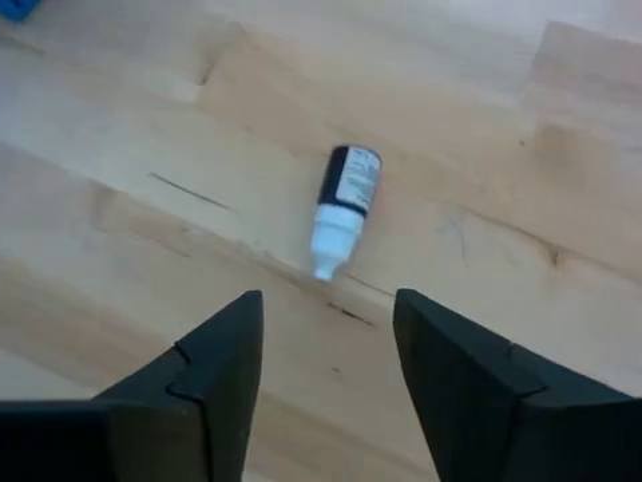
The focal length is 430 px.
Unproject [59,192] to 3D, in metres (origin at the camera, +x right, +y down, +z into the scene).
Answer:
(-0.113, -0.021, 0.181)

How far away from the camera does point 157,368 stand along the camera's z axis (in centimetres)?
6.5

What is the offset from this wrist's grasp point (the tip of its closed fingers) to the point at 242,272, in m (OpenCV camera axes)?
(-0.035, -0.006, 0.059)

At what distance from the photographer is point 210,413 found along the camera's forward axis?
60mm

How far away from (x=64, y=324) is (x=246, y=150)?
0.333 ft

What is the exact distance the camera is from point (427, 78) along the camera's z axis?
179 mm

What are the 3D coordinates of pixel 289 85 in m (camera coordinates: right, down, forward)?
(-0.013, -0.066, 0.183)

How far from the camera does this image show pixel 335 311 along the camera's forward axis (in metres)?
0.163

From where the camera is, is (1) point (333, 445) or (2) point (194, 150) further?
(2) point (194, 150)

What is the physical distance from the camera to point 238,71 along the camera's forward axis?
18.6 centimetres

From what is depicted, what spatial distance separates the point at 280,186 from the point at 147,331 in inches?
3.02

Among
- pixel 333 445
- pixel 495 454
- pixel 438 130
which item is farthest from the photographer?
pixel 438 130

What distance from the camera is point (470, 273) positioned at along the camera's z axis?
16.3 cm

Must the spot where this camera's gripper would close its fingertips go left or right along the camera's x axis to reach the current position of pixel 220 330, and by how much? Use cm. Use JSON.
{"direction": "left", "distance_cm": 2.3}

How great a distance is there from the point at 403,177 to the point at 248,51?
0.087m

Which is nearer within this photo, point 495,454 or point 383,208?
point 495,454

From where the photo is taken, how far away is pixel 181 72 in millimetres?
188

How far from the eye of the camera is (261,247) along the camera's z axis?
0.557ft

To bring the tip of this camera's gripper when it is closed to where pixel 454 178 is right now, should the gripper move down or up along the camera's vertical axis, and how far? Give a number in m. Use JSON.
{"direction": "up", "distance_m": 0.042}

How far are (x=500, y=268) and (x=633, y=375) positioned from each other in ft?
0.180

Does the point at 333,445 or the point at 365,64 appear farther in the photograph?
the point at 365,64

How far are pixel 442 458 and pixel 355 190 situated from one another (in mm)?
92

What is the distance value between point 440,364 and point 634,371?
4.40 inches

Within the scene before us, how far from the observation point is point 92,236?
0.576 feet

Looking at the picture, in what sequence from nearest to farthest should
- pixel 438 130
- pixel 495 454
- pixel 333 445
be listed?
pixel 495 454
pixel 333 445
pixel 438 130

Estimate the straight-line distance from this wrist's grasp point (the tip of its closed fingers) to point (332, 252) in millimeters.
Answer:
45

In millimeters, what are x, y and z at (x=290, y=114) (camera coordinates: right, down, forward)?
(-13, -52, 180)
